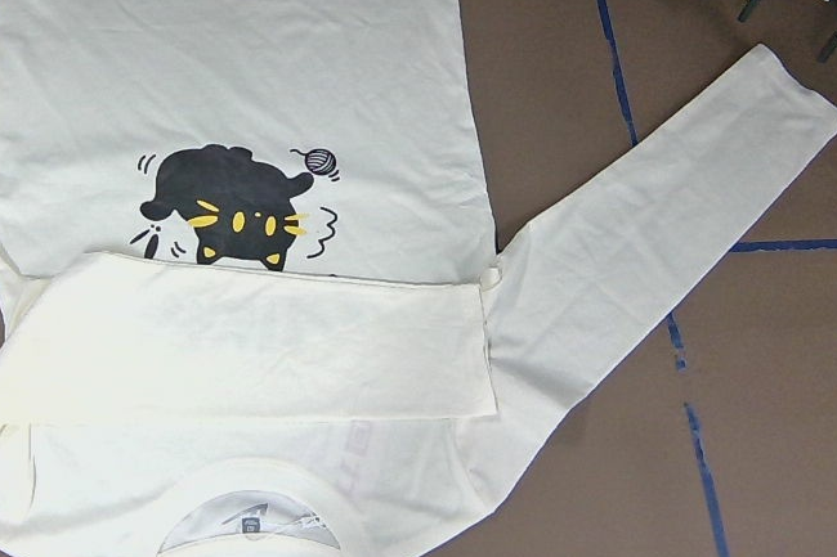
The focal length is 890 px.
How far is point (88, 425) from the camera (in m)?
0.764
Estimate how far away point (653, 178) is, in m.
0.886
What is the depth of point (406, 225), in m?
0.853
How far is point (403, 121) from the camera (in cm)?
90.0
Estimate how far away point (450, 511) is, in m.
0.748
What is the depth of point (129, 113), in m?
0.889
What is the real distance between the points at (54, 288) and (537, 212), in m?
0.459
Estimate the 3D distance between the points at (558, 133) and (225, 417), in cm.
43.3
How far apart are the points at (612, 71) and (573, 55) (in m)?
0.043
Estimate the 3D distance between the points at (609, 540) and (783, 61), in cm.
53.5
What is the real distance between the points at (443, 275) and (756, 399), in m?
0.298
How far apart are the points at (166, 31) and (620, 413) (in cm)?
57.2
